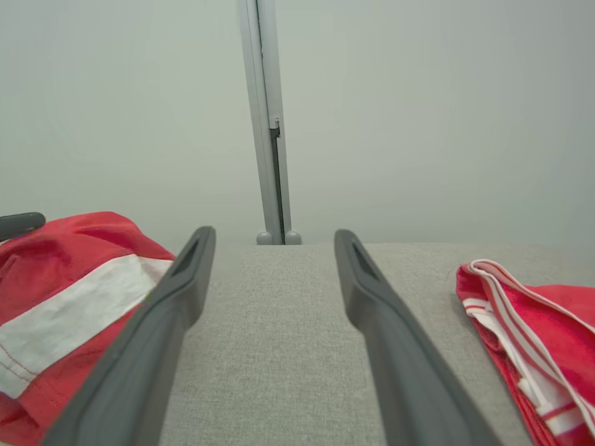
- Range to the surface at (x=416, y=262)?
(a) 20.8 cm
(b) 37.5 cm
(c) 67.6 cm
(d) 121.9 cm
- (b) 37.5 cm
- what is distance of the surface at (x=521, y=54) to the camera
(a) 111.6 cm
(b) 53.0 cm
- (b) 53.0 cm
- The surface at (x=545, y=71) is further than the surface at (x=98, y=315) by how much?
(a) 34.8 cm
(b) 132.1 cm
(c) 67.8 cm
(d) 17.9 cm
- (a) 34.8 cm
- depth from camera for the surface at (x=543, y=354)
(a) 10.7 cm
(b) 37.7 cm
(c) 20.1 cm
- (c) 20.1 cm
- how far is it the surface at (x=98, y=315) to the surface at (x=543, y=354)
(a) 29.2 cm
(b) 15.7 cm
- (a) 29.2 cm
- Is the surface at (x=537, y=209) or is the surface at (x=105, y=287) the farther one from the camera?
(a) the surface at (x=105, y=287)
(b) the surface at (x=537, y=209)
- (b) the surface at (x=537, y=209)
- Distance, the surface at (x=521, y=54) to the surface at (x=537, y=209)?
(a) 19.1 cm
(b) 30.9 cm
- (b) 30.9 cm
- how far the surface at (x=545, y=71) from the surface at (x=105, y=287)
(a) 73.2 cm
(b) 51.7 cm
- (a) 73.2 cm
